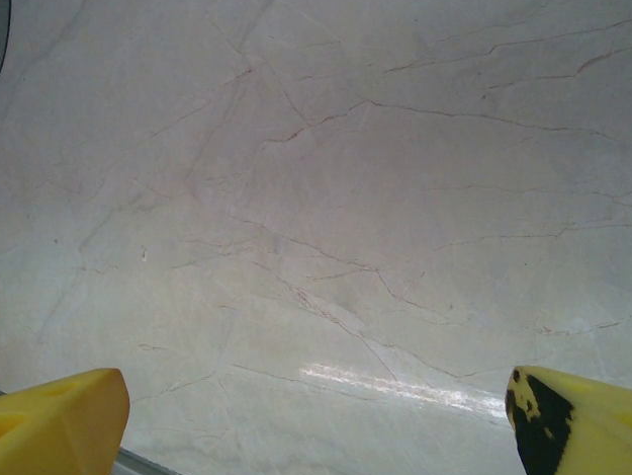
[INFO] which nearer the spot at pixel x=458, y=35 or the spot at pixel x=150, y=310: the spot at pixel x=458, y=35
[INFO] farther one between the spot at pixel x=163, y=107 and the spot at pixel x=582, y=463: the spot at pixel x=163, y=107
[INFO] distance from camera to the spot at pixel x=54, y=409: 2.7 inches
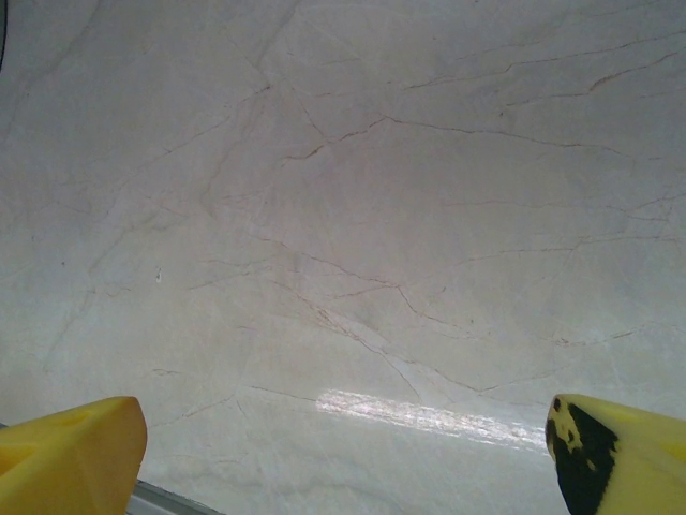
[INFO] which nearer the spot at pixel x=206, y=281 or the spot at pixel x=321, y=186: the spot at pixel x=321, y=186
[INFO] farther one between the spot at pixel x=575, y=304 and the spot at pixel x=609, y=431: the spot at pixel x=575, y=304
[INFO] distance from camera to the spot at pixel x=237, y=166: 10.6 inches
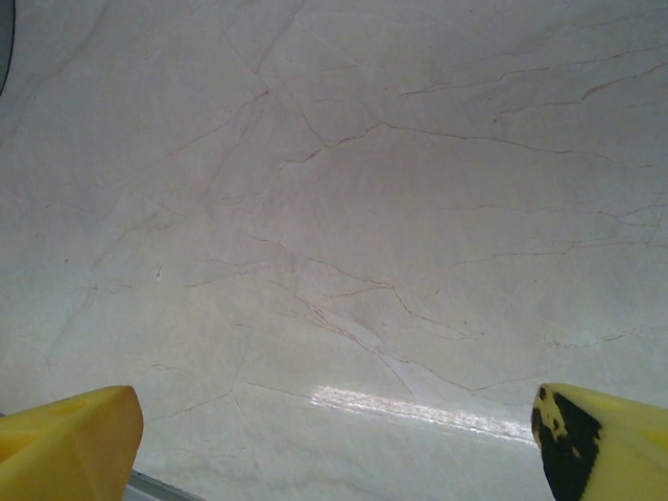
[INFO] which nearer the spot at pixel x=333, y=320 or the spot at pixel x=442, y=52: the spot at pixel x=442, y=52
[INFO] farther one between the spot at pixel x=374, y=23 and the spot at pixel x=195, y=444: the spot at pixel x=195, y=444
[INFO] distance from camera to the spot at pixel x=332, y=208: 9.2 inches
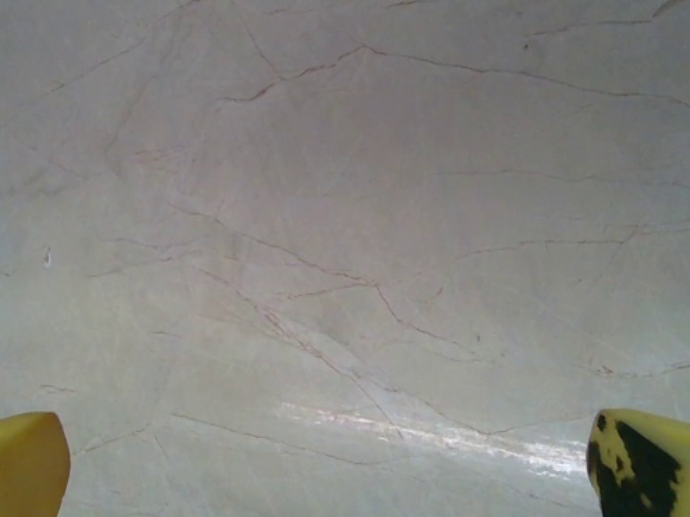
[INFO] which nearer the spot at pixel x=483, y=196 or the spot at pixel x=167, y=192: the spot at pixel x=483, y=196
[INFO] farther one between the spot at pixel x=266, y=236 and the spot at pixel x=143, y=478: the spot at pixel x=143, y=478
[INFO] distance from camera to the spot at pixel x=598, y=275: 6.6 inches
